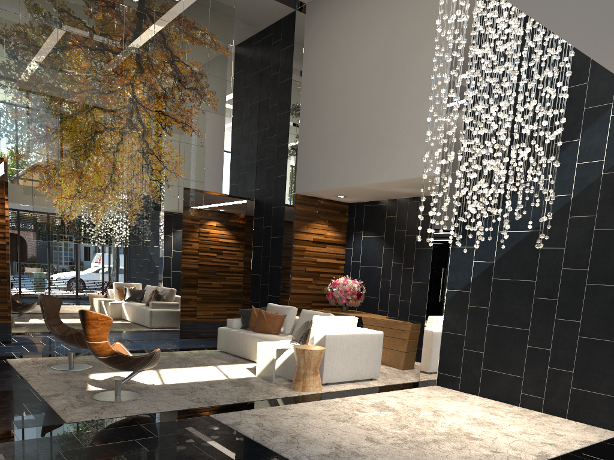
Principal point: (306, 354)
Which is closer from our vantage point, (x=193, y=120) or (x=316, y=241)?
(x=193, y=120)

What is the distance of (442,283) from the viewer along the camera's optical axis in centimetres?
687

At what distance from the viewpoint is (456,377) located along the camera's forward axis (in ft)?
22.2

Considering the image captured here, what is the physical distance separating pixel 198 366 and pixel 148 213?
2.75m

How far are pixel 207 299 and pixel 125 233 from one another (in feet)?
17.4

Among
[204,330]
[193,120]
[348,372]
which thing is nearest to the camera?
[348,372]

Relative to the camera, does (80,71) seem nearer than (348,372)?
No

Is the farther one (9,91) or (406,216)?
(406,216)

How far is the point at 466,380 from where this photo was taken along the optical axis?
6.64m

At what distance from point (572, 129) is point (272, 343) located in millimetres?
4156

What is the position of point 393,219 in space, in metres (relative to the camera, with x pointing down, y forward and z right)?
(-2.40, 9.20, 1.54)

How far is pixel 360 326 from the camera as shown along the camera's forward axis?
9987 mm

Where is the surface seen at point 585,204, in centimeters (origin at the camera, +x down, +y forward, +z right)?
(-156, 540, 291)

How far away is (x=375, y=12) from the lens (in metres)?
7.60

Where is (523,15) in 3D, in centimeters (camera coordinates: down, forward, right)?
(-311, 474, 198)

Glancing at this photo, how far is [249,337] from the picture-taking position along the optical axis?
309 inches

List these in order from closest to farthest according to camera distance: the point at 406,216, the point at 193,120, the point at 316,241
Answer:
the point at 193,120 → the point at 406,216 → the point at 316,241

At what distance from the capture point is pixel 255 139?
1016 centimetres

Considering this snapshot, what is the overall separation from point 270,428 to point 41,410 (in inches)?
83.4

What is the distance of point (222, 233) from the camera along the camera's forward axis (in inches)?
521

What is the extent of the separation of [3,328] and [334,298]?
247 inches

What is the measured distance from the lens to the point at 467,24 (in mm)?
6394

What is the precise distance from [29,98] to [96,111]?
87 centimetres
